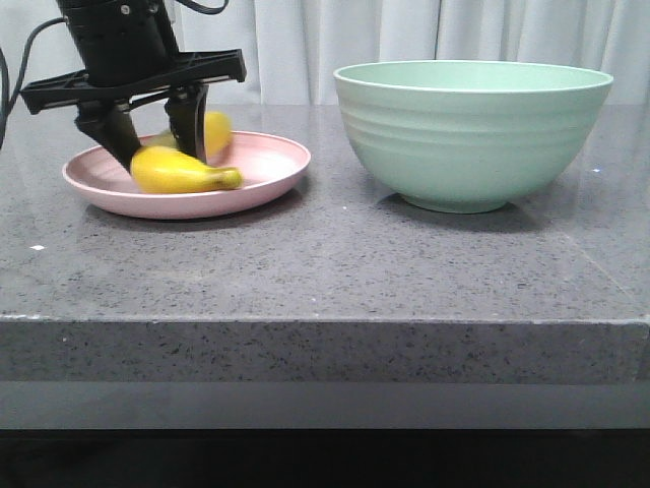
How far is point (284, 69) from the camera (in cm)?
81.0
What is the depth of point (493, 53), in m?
0.817
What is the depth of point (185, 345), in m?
0.256
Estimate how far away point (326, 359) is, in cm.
25.9
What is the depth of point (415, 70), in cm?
46.7
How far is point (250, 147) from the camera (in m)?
0.502
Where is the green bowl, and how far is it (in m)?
(442, 136), 0.307 m
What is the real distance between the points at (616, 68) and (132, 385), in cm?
86.0
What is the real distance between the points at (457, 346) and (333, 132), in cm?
64.2
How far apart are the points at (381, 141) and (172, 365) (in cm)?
19.1
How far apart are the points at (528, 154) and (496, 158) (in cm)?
2.1
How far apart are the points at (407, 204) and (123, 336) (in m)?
0.231
